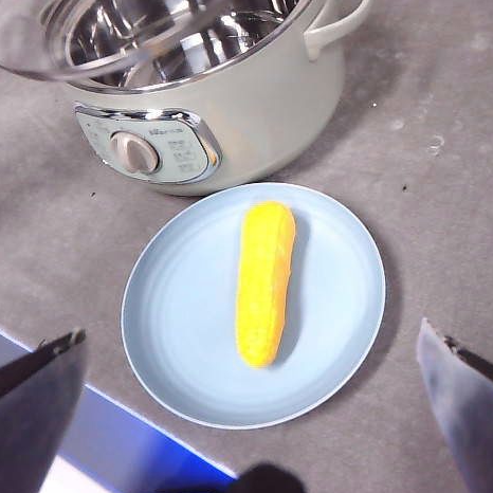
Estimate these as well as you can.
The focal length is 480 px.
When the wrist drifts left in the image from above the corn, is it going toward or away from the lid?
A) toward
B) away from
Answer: A
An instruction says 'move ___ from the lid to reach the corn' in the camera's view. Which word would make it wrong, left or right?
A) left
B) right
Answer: A
